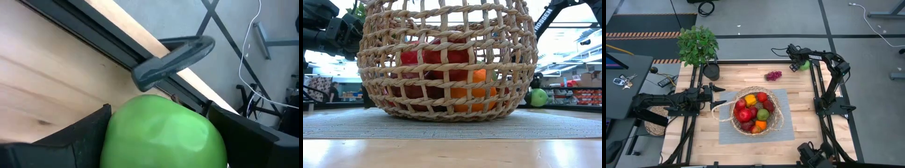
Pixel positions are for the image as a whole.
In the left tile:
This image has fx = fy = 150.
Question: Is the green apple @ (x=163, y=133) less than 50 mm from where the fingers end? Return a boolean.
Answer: true

